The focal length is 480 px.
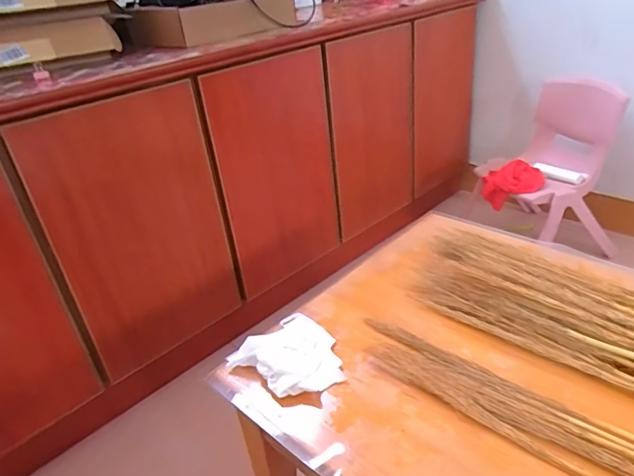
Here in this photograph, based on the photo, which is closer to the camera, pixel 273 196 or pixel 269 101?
pixel 269 101

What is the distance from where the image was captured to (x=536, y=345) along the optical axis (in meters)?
0.649

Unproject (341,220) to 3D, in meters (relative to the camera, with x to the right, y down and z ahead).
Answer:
(0.075, -0.053, 1.441)

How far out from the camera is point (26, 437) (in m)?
1.052

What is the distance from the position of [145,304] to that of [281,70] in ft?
1.991

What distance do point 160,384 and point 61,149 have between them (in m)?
0.659

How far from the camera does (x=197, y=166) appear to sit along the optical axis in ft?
3.378

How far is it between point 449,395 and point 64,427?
3.000 feet

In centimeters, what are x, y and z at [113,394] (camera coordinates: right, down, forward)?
(-47.5, 36.5, 114.2)

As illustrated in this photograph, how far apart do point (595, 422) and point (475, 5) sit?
4.128 ft

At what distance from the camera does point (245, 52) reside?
1.009m

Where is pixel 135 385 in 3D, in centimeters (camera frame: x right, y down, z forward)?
(-43.5, 35.3, 117.5)

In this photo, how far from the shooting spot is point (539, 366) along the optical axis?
63.5 cm

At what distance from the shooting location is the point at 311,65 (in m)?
1.148

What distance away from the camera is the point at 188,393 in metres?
1.240

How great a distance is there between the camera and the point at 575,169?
135.1 cm

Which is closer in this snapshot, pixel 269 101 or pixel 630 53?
pixel 269 101

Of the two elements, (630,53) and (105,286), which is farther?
(630,53)

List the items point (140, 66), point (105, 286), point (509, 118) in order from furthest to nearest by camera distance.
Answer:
point (509, 118), point (105, 286), point (140, 66)

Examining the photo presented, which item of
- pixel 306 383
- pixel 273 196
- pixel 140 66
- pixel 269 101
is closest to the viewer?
pixel 306 383

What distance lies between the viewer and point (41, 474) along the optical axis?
1.143 metres

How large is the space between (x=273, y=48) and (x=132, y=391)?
873mm

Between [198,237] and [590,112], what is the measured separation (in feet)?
3.514
